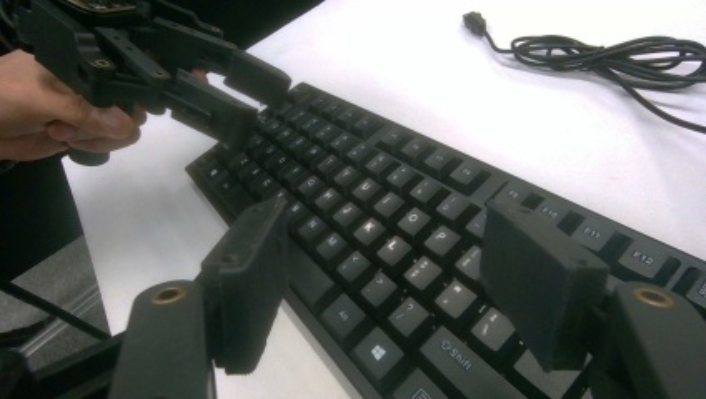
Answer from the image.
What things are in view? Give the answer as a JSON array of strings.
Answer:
["black keyboard", "coiled black cable with a plug", "white table", "gripper jaws in the foreground", "second black gripper", "hand"]
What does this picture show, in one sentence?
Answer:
Two black grippers, one of them held by a hand, are positioned over a black keyboard on a white table beside a coiled cable.
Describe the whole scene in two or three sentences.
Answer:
A black computer keyboard lies at an angle on a white table, with the dark jaws of a gripper in the foreground on either side of the view. At the upper left, a hand holds another black gripper whose fingers reach over the far end of the keyboard. A coiled black cable with a plug rests on the table at the upper right.
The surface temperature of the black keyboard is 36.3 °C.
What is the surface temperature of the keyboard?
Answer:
36.3 °C
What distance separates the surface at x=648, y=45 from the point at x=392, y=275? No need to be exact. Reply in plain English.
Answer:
The estimated distance from the point at x=392, y=275 to the surface at x=648, y=45 is 216 millimetres.
